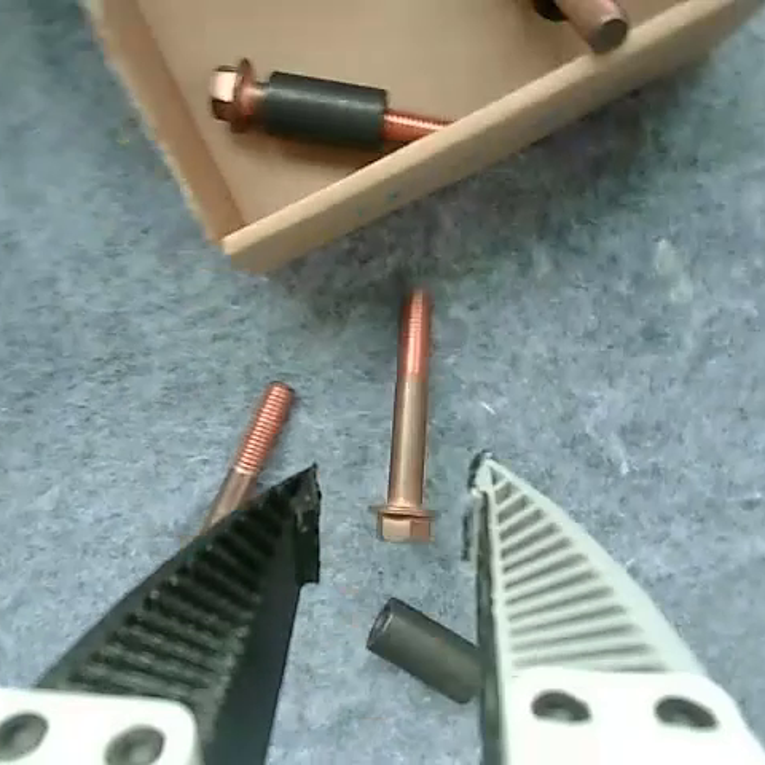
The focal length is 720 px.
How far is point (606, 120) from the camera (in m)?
0.215
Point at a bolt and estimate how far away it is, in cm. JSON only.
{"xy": [407, 407], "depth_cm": 21.5}
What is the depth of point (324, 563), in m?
0.230
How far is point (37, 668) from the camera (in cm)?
23.9
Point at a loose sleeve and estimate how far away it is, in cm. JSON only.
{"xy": [426, 646], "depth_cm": 21.5}
